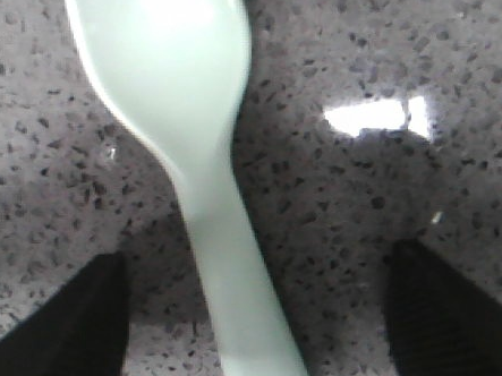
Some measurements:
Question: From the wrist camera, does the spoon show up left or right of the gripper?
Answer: Left

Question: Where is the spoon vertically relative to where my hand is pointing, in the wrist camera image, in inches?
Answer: 2.3 inches up

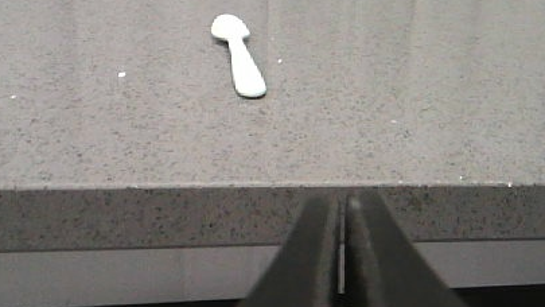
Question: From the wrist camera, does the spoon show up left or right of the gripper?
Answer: Left

